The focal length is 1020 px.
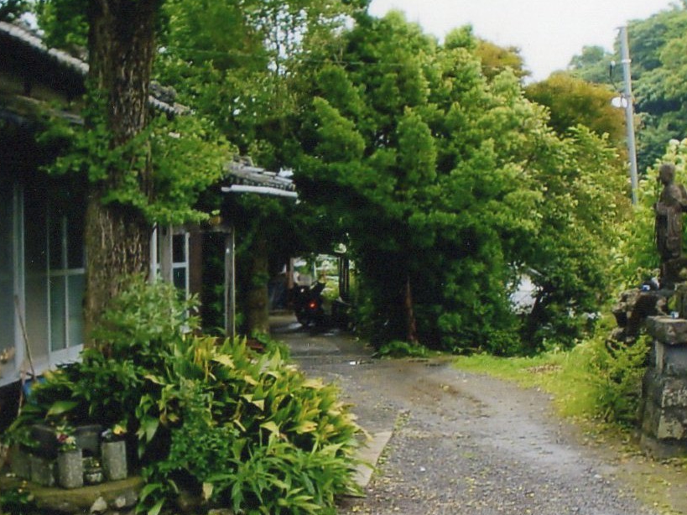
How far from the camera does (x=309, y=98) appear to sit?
68.7 feet

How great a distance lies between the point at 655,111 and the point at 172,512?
110 ft

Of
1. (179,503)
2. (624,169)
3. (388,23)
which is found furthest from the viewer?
(624,169)

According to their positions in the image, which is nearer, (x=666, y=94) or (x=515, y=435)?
(x=515, y=435)

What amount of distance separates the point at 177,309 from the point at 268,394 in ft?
3.28

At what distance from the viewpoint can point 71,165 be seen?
789cm

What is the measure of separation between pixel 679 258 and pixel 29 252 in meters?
6.74

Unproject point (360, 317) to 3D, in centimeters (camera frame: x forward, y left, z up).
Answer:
(2487, -42, -145)

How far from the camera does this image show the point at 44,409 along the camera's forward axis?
7.91 m

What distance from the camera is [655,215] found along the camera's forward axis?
1185 cm

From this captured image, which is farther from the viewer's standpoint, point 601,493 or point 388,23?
point 388,23

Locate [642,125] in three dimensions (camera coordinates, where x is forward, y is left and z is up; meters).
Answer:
(36.93, -11.03, 4.89)

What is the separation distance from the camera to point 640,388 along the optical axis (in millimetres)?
11111

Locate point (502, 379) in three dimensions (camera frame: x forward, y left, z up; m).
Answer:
(17.04, -2.67, -2.05)

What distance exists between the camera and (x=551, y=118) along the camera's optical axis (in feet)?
86.5

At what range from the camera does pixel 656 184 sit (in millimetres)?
13592

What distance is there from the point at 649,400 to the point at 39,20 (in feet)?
22.6

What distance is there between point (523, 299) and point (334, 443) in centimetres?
2097

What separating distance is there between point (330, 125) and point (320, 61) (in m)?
1.58

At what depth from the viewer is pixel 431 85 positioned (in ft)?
69.2

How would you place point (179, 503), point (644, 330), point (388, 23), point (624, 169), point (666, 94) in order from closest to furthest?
point (179, 503), point (644, 330), point (388, 23), point (624, 169), point (666, 94)

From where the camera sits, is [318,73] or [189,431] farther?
[318,73]

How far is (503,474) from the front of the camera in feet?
31.6
